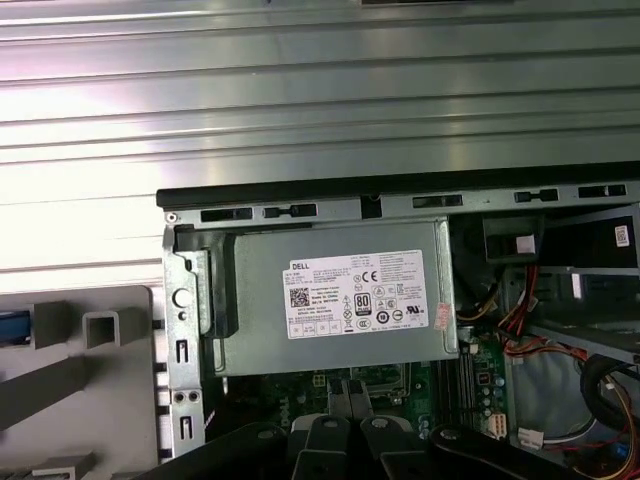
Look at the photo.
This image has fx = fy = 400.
In this picture, how far from the camera is the spot at pixel (451, 305) in cm?
=> 21.7 cm
In this picture, how far from the camera is the grey fixture at (86, 375) in cm?
=> 35.8 cm
In this picture, how far from the camera is the spot at pixel (128, 366) in cm?
=> 36.0 cm
In this picture, how far from the camera is the spot at pixel (557, 134) in cm?
=> 38.8 cm
In this picture, how far from the camera is the spot at pixel (37, 35) in cm?
=> 37.7 cm
In this picture, how far from the camera is the spot at pixel (253, 245) in cm?
=> 21.5 cm
Can you measure the spot at pixel (263, 65) to the spot at pixel (557, 134) in cm?
=> 29.7 cm
